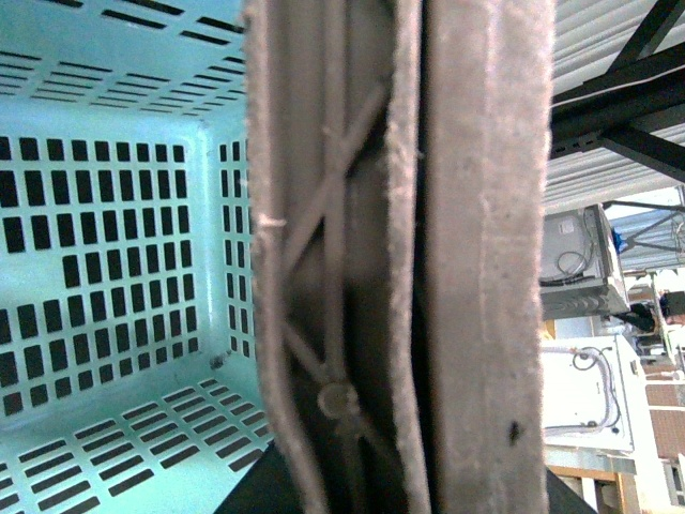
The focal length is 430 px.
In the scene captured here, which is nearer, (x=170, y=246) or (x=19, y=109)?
(x=19, y=109)

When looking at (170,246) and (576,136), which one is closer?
(170,246)

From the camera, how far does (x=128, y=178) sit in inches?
11.52

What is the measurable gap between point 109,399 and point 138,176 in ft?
0.521

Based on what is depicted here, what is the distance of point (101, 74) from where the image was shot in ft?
0.702

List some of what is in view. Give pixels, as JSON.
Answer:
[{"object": "handles", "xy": [407, 258]}]

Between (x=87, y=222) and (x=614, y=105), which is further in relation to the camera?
(x=614, y=105)

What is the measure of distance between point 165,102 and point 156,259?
0.370 ft

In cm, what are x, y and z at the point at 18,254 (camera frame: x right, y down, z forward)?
(-19.4, -0.5, 25.4)

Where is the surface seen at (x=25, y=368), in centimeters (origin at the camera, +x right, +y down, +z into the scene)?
(-19.6, 6.6, 26.2)

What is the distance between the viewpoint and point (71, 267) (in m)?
0.273

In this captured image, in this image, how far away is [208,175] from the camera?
1.076 ft

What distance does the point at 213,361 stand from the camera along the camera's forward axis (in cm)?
35.7

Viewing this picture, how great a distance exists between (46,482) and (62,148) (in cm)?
20.0

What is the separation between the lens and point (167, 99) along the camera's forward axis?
0.259 m

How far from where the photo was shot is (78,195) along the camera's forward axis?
270 mm

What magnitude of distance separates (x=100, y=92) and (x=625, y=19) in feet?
2.400

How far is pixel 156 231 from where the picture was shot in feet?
1.025
